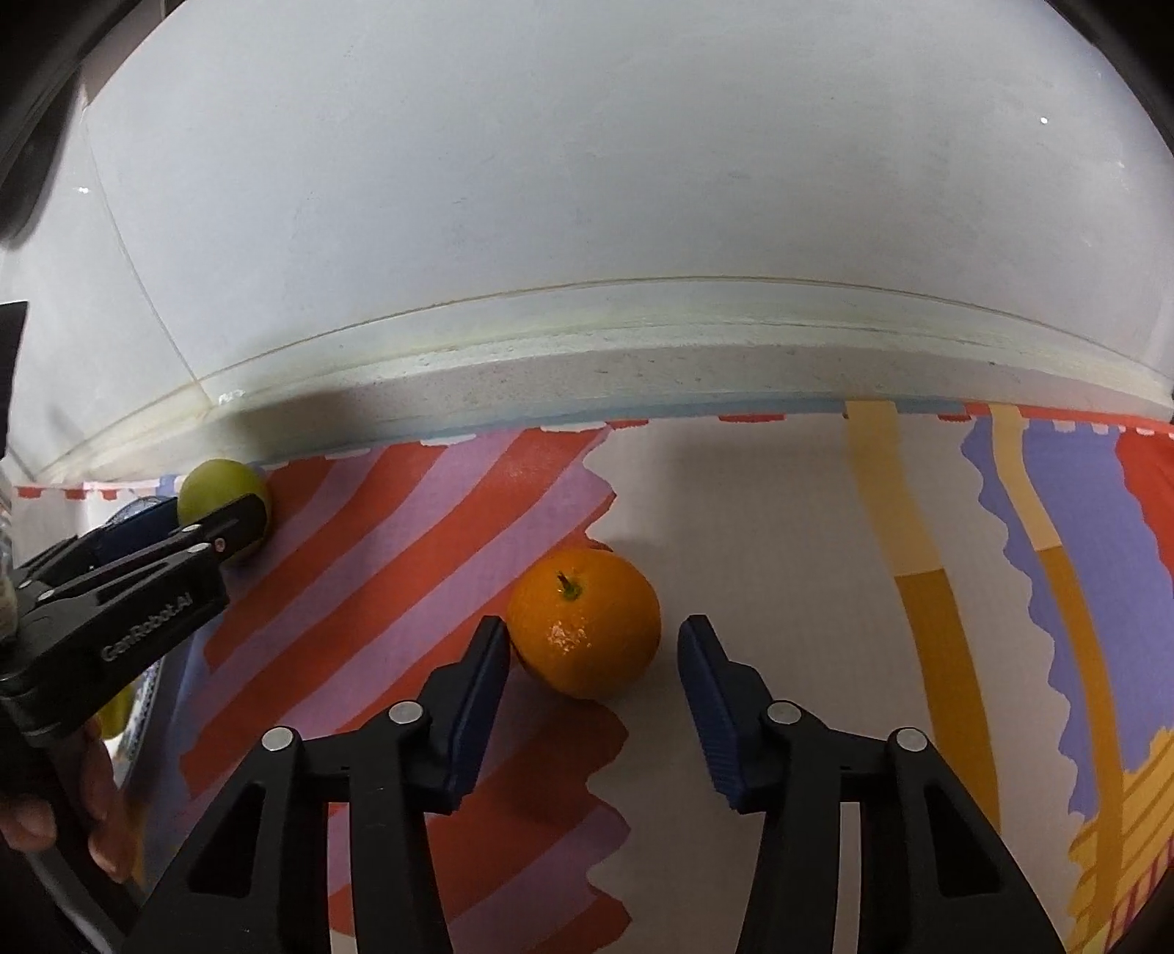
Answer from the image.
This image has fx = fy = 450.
**To get the orange at pixel (x=585, y=622) sliding toward the green fruit at pixel (x=217, y=489), which side of it do I hit, left or right, camera view?**
Right.

**If the camera were centred on the orange at pixel (x=585, y=622) and should pan to centre the green fruit at pixel (x=217, y=489), which pan direction would be an error, left or right?**
Right.

